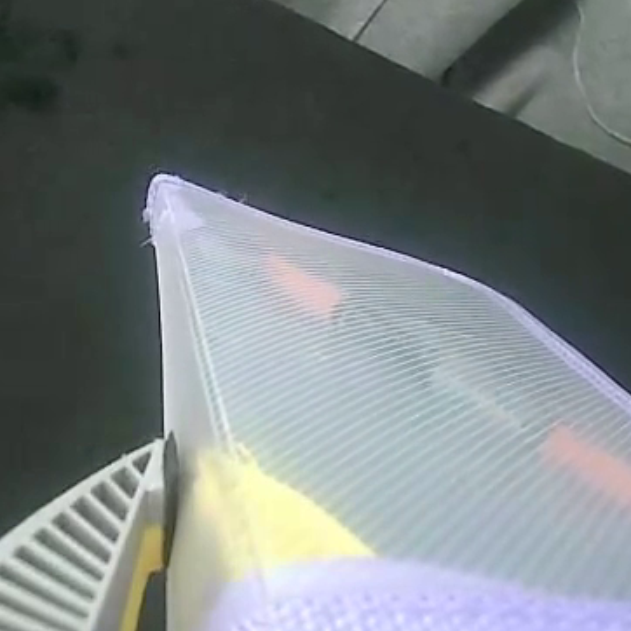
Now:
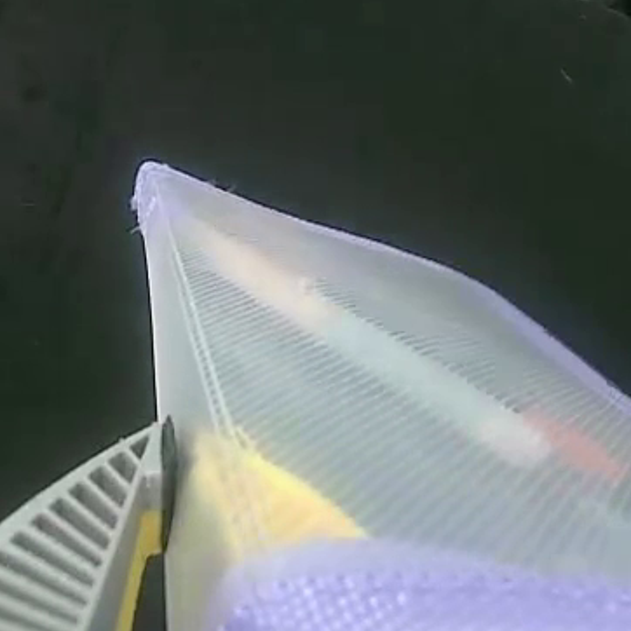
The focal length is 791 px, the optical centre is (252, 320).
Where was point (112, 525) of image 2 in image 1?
on the gripper
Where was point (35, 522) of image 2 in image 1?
on the gripper
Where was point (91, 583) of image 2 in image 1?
on the gripper
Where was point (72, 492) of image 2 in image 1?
on the gripper
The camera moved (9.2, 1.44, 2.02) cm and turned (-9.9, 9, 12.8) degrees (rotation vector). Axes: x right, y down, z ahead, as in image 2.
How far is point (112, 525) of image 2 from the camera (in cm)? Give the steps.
In image 1: it moves with the camera, so can't triangulate
Estimated depth ≈ 10.6 cm
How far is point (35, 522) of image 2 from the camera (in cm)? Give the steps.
In image 1: it moves with the camera, so can't triangulate
Estimated depth ≈ 10.4 cm
